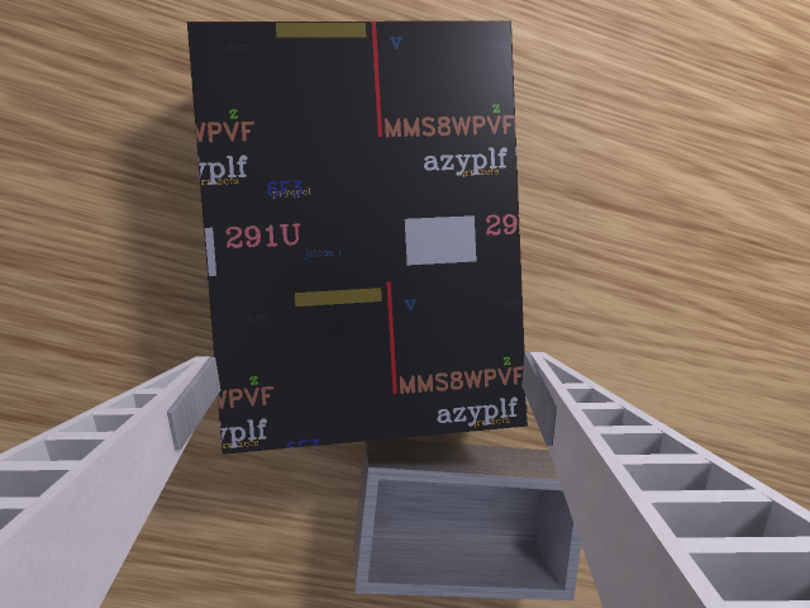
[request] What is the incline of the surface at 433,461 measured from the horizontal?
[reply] 90°
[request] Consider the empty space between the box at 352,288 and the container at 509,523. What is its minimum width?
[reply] 2.3 cm
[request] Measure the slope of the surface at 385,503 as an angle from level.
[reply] 0°
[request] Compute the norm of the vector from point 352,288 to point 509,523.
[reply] 21.6 cm
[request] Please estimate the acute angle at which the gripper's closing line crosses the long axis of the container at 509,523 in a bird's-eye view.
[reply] 7°
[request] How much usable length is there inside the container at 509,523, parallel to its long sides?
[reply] 12.4 cm
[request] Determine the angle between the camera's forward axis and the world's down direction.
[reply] 7°
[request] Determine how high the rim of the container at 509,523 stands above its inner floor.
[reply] 4.9 cm
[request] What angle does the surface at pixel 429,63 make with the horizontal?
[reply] 0°
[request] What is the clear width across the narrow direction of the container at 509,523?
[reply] 6.3 cm
